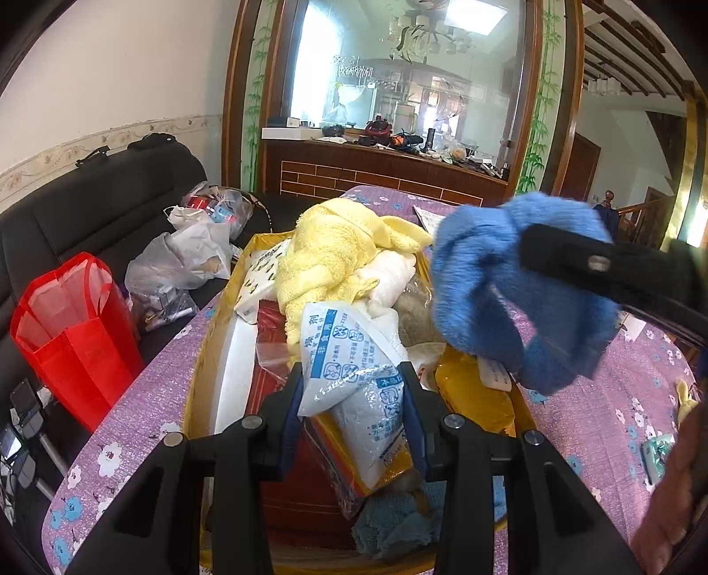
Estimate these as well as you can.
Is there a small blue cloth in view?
Yes

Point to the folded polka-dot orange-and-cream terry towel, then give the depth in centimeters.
No folded polka-dot orange-and-cream terry towel in view

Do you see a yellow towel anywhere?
Yes

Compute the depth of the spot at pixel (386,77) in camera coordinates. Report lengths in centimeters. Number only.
102.9

